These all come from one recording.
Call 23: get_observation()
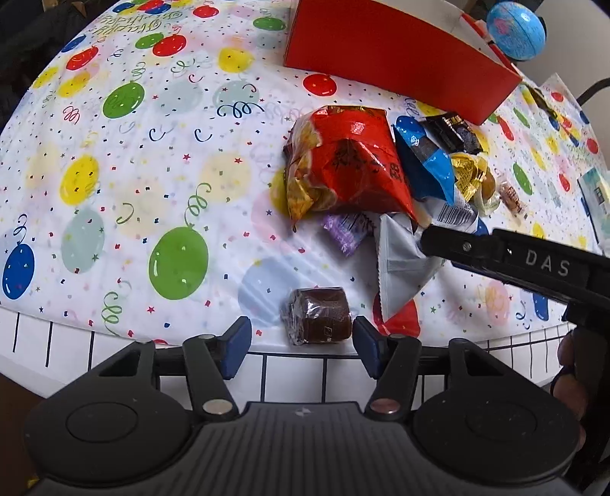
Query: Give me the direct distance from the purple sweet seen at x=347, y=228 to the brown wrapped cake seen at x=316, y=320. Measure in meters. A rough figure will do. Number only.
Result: 0.07
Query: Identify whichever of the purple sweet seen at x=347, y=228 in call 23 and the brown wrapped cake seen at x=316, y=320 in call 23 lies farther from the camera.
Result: purple sweet
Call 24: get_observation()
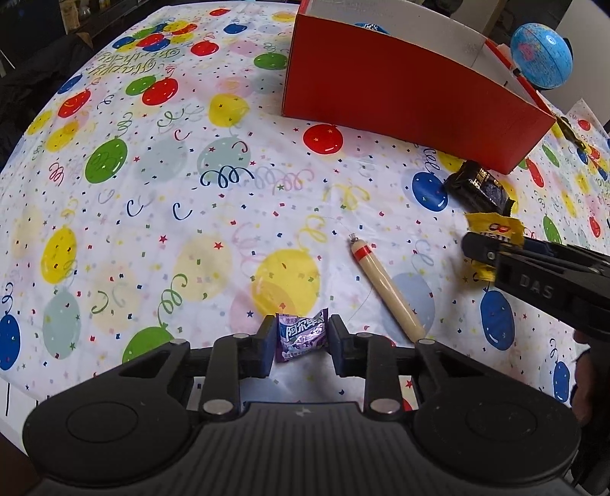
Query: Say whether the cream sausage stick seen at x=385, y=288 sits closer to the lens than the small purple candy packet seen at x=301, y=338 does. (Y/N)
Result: N
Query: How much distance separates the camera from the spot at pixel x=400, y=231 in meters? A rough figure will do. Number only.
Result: 0.21
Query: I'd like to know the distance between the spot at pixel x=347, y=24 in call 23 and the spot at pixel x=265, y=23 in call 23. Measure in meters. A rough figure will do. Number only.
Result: 0.16
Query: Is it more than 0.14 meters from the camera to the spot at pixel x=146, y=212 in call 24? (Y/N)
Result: Y
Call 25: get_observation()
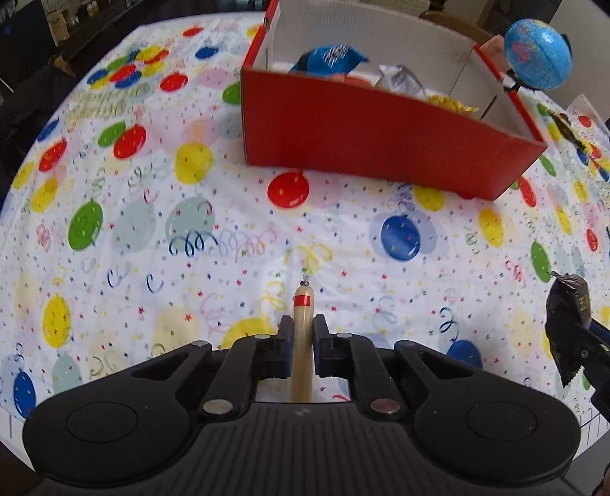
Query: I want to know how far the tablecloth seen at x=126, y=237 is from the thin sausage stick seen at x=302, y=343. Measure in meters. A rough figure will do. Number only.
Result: 0.18
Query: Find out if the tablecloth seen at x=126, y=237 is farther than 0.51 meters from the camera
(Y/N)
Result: N
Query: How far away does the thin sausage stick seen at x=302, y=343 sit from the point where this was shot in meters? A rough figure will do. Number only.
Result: 0.14
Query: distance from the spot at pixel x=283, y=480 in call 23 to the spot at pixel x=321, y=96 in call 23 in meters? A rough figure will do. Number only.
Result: 0.29
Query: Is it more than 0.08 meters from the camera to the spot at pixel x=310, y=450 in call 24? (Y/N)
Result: N
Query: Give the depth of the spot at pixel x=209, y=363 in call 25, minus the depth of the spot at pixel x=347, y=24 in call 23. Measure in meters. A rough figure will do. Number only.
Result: -0.12
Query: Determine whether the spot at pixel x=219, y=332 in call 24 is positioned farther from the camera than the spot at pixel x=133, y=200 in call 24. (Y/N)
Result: N
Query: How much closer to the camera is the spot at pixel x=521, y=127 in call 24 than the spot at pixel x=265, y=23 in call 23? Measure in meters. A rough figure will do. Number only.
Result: 0.09
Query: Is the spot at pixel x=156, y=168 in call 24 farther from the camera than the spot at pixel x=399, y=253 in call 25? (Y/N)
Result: N
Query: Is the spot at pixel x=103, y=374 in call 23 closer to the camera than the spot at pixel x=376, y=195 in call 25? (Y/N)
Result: Y
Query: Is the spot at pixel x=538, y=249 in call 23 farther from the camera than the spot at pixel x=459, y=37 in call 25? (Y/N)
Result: N
